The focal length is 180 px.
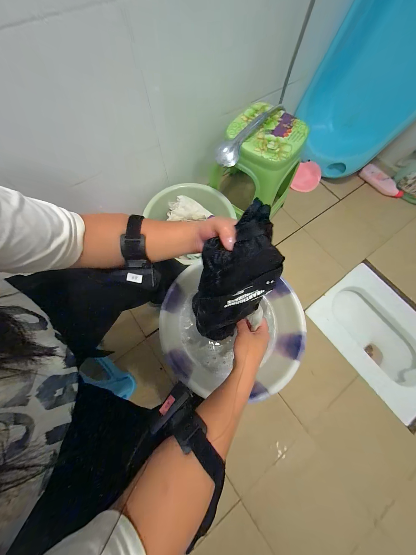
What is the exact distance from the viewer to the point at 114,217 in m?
0.265

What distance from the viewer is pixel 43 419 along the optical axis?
0.211 m

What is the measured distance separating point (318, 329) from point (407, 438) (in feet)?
1.341

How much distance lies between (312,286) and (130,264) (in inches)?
29.62

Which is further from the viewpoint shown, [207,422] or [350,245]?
[350,245]

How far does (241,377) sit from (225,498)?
59.6cm

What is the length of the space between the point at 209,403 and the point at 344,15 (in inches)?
46.57

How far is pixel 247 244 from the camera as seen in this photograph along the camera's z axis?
180mm

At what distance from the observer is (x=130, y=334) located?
684 millimetres

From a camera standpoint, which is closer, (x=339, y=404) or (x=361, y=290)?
(x=339, y=404)

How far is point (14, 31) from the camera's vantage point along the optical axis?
0.321 metres

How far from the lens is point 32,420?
0.200m

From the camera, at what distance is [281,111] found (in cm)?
59.4

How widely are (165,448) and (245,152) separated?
0.723m

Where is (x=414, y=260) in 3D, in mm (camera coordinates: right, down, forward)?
(956, -79, 818)

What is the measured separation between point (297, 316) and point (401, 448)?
0.523 m

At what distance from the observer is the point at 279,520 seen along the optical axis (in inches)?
19.20

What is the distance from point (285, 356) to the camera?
0.575 metres

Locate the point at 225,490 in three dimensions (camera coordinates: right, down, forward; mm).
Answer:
(55, 656, 544)

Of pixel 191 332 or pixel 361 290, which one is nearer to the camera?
pixel 191 332

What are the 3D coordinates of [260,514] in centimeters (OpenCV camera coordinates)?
(14.9, 67.5, 50.3)
